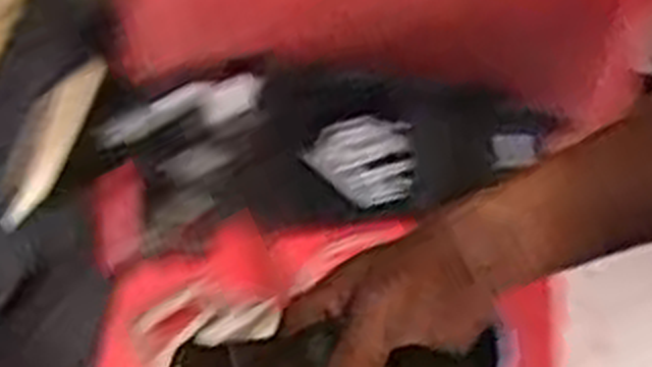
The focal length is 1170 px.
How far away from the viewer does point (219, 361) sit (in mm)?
473

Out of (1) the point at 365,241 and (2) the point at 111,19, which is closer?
(1) the point at 365,241

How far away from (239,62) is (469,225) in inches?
23.98

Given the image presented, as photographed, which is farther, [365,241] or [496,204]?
[365,241]

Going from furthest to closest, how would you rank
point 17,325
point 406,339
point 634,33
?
1. point 17,325
2. point 634,33
3. point 406,339

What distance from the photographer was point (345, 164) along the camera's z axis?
1059 mm

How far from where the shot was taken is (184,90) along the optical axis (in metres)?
1.115

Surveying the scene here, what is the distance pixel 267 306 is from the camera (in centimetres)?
103.9

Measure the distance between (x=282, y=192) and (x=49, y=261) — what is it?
25.1 cm

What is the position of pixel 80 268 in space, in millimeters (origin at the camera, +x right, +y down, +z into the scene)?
(-254, 87, 1206)

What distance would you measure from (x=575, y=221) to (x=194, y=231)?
1.874 ft

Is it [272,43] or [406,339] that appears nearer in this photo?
[406,339]

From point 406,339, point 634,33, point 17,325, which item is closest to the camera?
point 406,339

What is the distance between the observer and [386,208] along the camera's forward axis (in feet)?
3.525

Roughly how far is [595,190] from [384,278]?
0.373ft

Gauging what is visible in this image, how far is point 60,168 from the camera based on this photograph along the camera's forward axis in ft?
3.338

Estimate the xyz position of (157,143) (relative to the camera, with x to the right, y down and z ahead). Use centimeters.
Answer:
(-15.6, -3.7, 109.4)

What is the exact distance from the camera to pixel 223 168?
1.094m

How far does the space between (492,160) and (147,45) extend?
1.108ft

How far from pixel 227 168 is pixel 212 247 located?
0.253 feet

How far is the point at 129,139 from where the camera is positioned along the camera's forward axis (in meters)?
1.093

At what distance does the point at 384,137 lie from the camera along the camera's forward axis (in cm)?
106.4

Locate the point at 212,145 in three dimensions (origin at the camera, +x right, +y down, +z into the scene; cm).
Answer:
(-10.6, -3.5, 110.0)
